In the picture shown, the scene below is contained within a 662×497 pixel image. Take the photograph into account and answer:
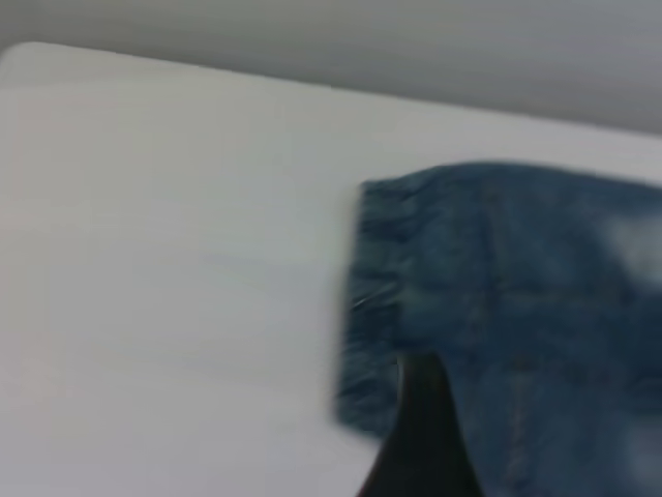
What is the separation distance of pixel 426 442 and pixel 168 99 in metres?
0.625

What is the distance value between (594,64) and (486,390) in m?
0.420

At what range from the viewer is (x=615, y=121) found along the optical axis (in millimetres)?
779

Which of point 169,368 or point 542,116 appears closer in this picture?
point 169,368

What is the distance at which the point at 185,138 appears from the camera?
24.82 inches

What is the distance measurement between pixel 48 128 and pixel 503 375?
1.564ft

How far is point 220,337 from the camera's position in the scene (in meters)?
0.510

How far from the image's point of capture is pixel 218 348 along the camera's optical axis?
504mm

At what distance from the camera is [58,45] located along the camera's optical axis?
68.5cm

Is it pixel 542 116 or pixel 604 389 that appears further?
pixel 542 116

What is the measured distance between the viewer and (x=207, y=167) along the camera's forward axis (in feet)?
2.009

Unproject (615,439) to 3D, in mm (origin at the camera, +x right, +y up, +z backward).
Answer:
(216, -142, -497)

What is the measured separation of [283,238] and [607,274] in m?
0.300

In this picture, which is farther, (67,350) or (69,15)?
(69,15)

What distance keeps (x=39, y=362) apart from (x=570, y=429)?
408mm

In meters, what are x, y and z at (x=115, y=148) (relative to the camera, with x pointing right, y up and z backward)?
(-0.213, 0.103, -0.611)

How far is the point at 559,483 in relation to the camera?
18.59 inches

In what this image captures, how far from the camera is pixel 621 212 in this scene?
2.090ft

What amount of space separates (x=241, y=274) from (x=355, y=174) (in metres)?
0.164

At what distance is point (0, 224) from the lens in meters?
0.546

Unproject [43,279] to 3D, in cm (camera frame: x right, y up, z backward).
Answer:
(-23.9, -1.8, -52.0)
